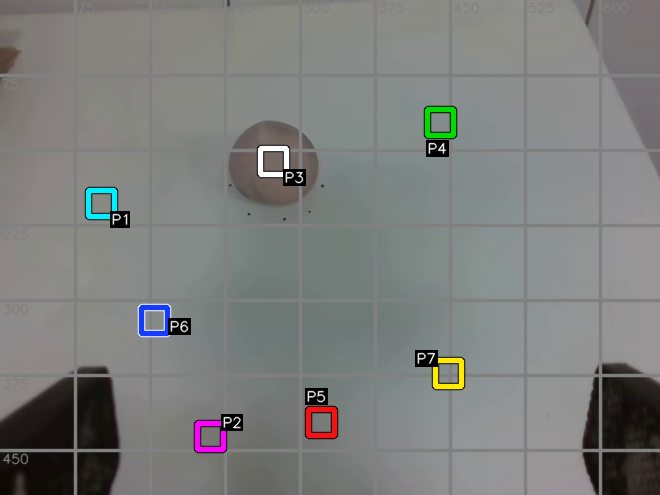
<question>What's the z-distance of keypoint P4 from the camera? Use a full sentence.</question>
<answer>The camera is separated from keypoint P4 by 538 mm.</answer>
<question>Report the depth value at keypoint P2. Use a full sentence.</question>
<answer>The z-distance from the camera to keypoint P2 is 357 mm.</answer>
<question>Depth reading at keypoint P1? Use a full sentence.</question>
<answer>The range from the camera to keypoint P1 is 474 mm.</answer>
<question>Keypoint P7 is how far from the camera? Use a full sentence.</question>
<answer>Keypoint P7 sits 382 mm from the camera.</answer>
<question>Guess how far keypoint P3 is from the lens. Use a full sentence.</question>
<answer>In this image, the depth of keypoint P3 is roughly 449 mm.</answer>
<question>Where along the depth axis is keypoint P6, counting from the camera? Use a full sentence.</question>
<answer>Along the camera's viewing axis, keypoint P6 is 408 mm out.</answer>
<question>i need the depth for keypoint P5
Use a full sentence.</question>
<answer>The distance between the lens and keypoint P5 is 362 mm.</answer>
